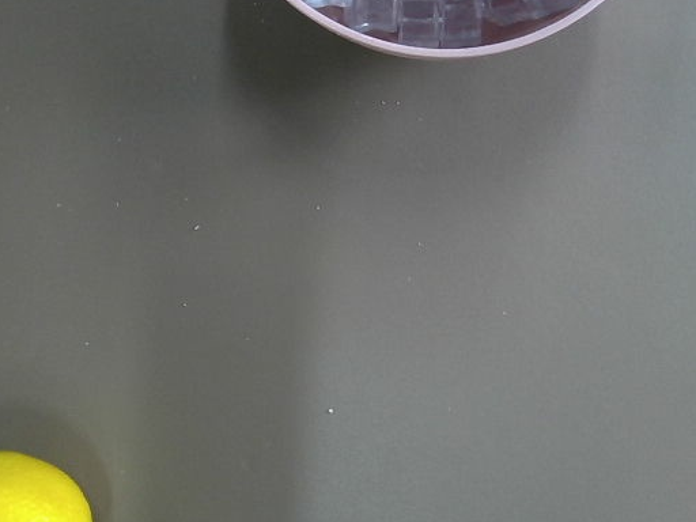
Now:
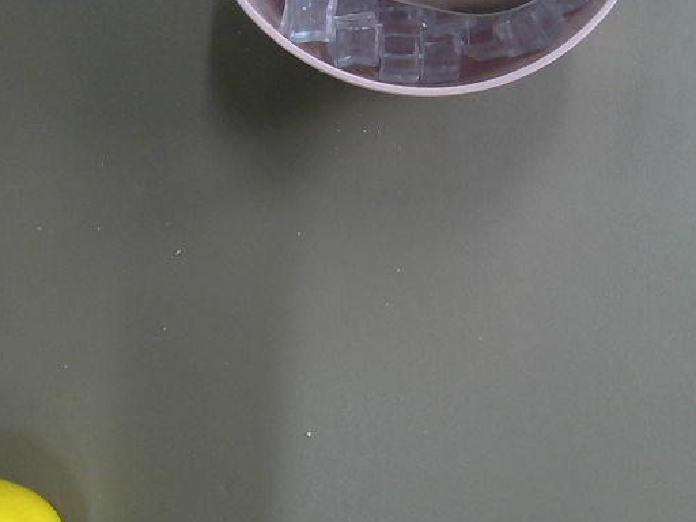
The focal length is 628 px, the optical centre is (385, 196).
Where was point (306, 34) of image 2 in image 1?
[322, 0]
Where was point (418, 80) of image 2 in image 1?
[438, 46]
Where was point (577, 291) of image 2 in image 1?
[603, 264]
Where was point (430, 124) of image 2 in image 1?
[450, 94]
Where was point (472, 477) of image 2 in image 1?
[497, 454]
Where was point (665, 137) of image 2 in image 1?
[695, 104]
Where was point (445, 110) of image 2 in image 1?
[465, 80]
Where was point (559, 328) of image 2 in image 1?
[585, 301]
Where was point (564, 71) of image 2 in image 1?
[589, 37]
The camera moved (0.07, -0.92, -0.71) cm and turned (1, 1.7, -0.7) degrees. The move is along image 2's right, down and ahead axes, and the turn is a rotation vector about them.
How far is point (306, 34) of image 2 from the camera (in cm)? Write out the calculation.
In image 1: (322, 0)
Lens distortion: small
With the camera's turn undone = (322, 0) rotated by (-1, -1.7, 0.7) degrees = (306, 10)
Disparity in y = 10 − 34 = -24 px
Pixels from centre = 10 − 196 = -186 px
Depth = (focal length × move down − pixels from centre × move ahead) / disparity = (628 × (-0.92) − (-186) × (-0.71)) / (-24) = (-577.76 − 132.06) / (-24) = -709.82 / (-24) = 29.6 cm
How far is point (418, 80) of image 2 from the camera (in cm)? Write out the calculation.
In image 1: (438, 46)
Lens distortion: small
With the camera's turn undone = (438, 46) rotated by (-1, -1.7, 0.7) degrees = (421, 58)
Disparity in y = 58 − 80 = -22 px
Pixels from centre = 58 − 196 = -138 px
Depth = (focal length × move down − pixels from centre × move ahead) / disparity = (628 × (-0.92) − (-138) × (-0.71)) / (-22) = (-577.76 − 97.98) / (-22) = -675.74 / (-22) = 30.7 cm
